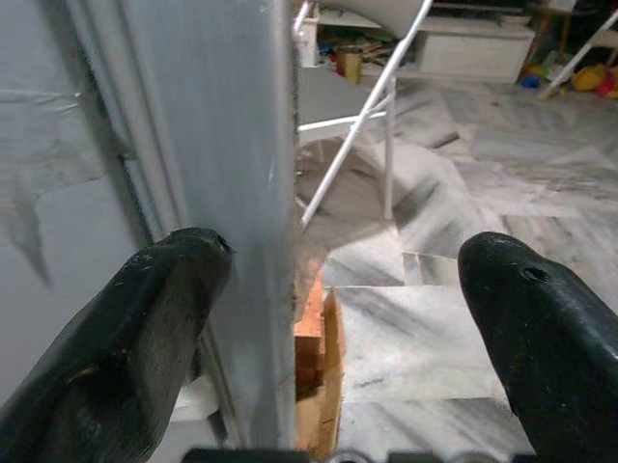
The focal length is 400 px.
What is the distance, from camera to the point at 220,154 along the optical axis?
0.290 feet

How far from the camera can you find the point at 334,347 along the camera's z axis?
86.7 centimetres

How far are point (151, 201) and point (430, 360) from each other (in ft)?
2.998

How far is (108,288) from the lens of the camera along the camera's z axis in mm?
69

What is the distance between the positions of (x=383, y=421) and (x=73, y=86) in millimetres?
859

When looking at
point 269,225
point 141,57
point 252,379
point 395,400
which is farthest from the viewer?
point 395,400

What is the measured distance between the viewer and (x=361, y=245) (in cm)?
114.1

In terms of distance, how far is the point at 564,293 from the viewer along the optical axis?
6.7 cm

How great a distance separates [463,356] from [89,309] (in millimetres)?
978

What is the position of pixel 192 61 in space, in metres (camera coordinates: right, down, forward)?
(-0.023, -0.033, 0.076)

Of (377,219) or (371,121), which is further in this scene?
(377,219)

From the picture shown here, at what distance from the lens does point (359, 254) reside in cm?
111.6

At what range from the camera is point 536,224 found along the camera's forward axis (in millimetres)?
1264

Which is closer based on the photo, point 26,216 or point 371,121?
point 26,216

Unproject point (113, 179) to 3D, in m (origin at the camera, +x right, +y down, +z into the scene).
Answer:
(-0.051, -0.013, 0.100)

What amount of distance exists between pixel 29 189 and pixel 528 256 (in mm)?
116

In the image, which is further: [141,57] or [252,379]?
[252,379]

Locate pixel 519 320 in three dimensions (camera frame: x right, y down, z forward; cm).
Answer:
(3.9, 1.7, 7.4)

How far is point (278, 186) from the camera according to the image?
0.096m

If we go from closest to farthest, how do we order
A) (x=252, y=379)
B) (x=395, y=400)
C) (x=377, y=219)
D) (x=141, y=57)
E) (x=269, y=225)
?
(x=141, y=57) < (x=269, y=225) < (x=252, y=379) < (x=395, y=400) < (x=377, y=219)

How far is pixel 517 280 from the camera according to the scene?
76 mm

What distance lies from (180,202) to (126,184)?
0.019 meters

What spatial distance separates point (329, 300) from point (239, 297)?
33.77 inches
